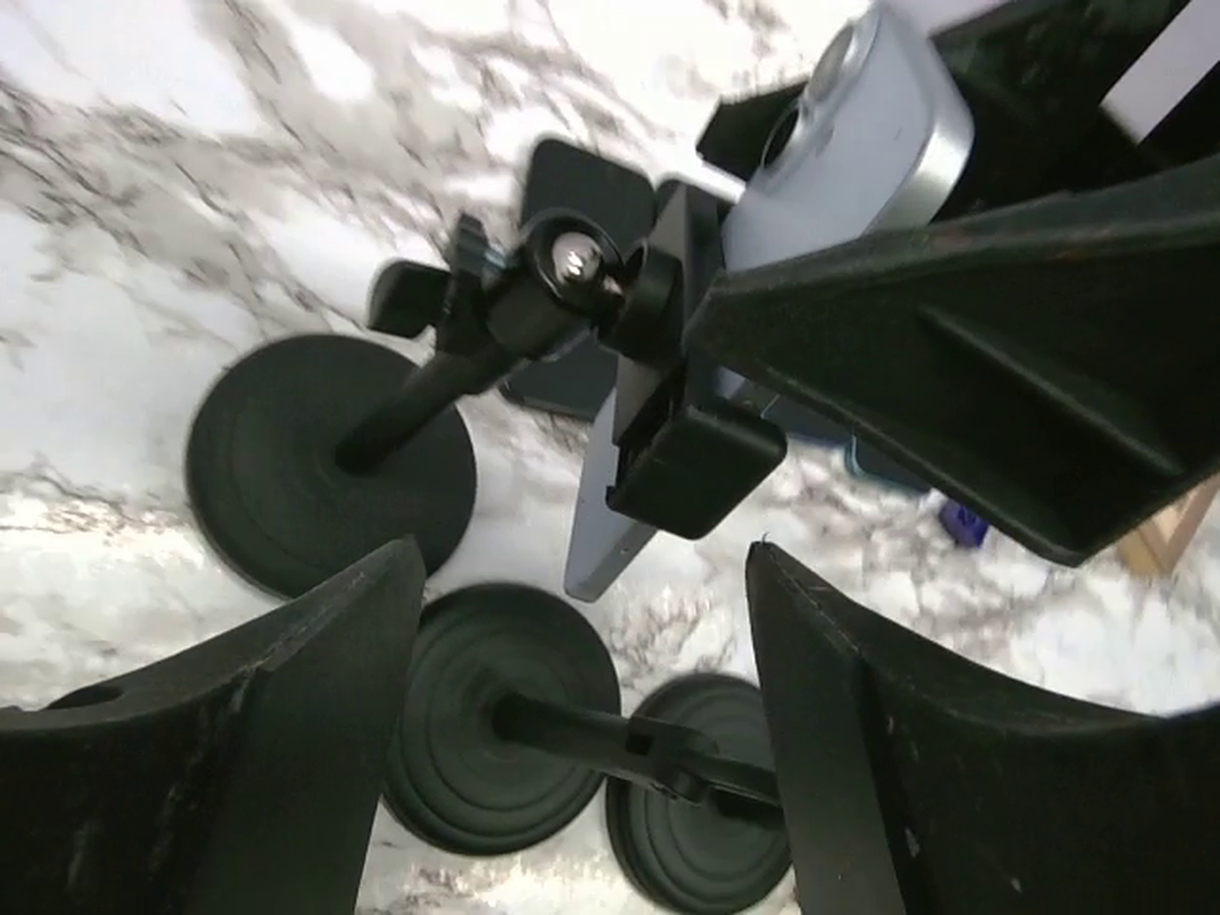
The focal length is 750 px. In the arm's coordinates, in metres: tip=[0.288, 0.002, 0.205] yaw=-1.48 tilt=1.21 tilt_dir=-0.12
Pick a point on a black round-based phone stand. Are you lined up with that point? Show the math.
Black round-based phone stand: at (290, 519)
Going straight down, the gripper lands at: (381, 623)
Error right in the picture ≈ -0.041 m
Error up in the picture ≈ 0.037 m
Picture right, in the arm's axes = (cos(yaw), sin(yaw)) = (cos(-1.48), sin(-1.48)) = (0.091, -0.996)
Picture up, in the arm's axes = (-sin(yaw), cos(yaw)) = (0.996, 0.091)
Move = error right × picture right + error up × picture up = -0.041 × (0.091, -0.996) + 0.037 × (0.996, 0.091) = (0.033, 0.044) m
Goal = tip + move = (0.288, 0.002) + (0.033, 0.044) = (0.321, 0.046) m
Length of the move = √(0.033² + 0.044²) = 0.055 m
Lined up (within 0.02 m)? 0.055 ≥ 0.02, so no
